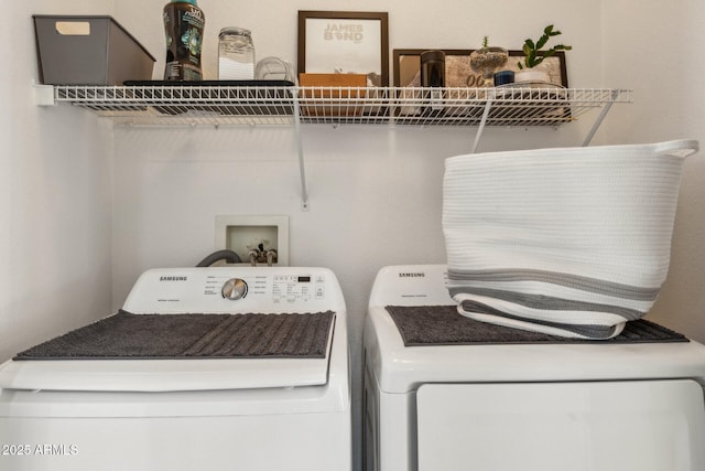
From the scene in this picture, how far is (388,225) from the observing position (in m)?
1.45

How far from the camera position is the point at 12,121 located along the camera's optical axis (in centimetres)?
95

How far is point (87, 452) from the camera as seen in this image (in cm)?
69

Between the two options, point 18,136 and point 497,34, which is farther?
point 497,34

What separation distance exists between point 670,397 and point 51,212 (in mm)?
1415

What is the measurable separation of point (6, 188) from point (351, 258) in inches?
36.5

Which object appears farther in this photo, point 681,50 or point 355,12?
point 355,12

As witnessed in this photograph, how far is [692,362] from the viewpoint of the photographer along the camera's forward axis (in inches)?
30.7

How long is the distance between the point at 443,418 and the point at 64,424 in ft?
2.04

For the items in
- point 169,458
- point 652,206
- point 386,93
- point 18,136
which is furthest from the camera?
point 386,93

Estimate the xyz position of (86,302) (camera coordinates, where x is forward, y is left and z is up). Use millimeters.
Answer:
(1260, 783, -198)

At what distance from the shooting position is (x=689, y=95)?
1.08 m

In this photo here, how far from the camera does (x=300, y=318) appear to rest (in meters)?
1.09

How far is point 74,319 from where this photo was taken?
3.93ft

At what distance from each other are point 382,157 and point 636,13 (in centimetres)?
86

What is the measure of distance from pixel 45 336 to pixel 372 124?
1.10 metres

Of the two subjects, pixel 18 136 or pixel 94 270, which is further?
pixel 94 270

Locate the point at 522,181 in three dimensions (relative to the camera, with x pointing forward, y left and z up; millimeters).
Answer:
(912, -363, 115)

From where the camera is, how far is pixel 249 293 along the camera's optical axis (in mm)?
1201

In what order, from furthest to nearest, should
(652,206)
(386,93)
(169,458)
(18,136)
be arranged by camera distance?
(386,93) > (18,136) > (652,206) > (169,458)

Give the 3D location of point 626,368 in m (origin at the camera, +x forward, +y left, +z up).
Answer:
(0.77, -0.49, -0.24)

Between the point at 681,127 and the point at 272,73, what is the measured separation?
109cm

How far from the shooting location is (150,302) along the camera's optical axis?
120 cm
